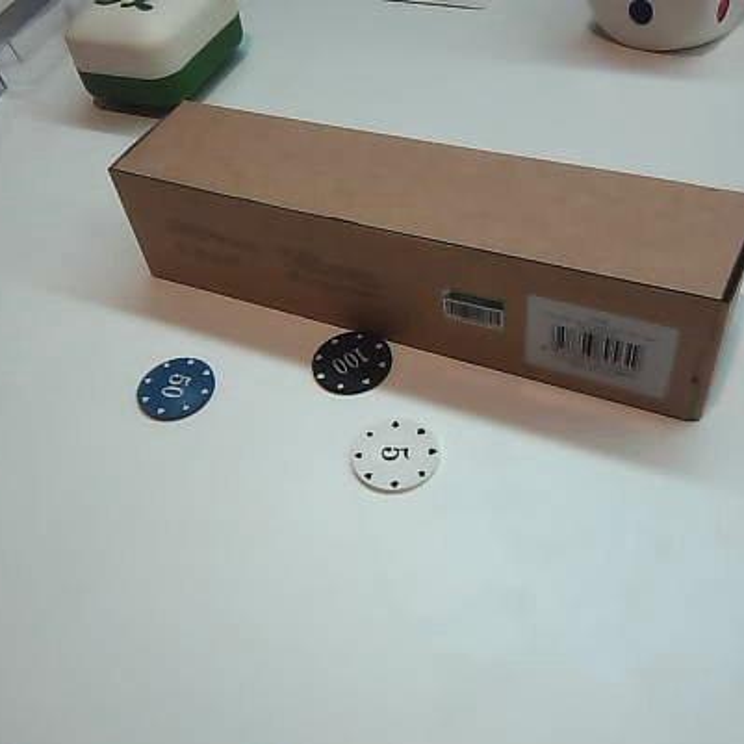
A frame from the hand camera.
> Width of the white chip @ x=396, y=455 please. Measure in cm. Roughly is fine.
Maybe 4 cm.
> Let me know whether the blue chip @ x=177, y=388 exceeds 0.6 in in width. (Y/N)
Y
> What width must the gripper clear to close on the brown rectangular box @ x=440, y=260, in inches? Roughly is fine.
That'd be about 4 in.
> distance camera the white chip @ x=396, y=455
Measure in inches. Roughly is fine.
14 in from the camera.
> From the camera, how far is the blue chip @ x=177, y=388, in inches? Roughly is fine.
The depth is 16 in.
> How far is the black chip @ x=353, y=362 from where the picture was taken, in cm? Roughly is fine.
Its depth is about 40 cm.
